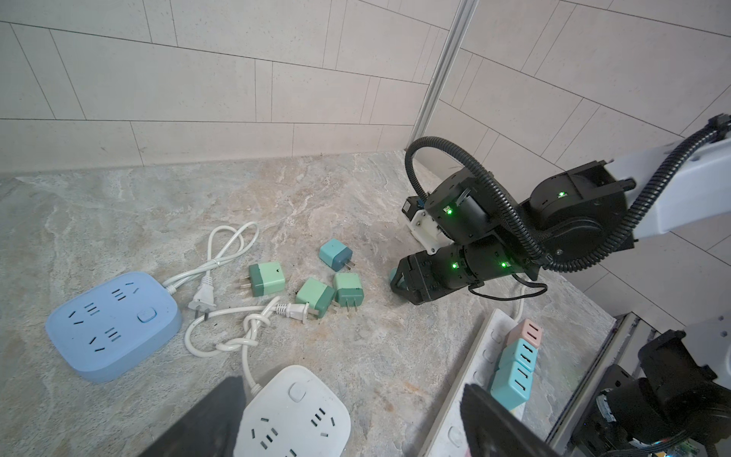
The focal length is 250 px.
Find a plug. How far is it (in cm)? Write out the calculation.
Pixel: (336, 254)
Endpoints: (323, 245), (351, 267)
Size in pixels = sqrt((351 - 323)^2 + (267 - 245)^2) = 36 px
Physical size ≈ 6.2 cm
Distance from the camera = focal length * physical size / size in pixels = 250 * 6.2 / 36 = 43.1 cm
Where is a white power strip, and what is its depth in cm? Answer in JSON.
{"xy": [445, 441], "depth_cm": 27.7}
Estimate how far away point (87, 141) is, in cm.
46.8
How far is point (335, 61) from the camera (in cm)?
62.8
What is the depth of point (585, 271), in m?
0.62
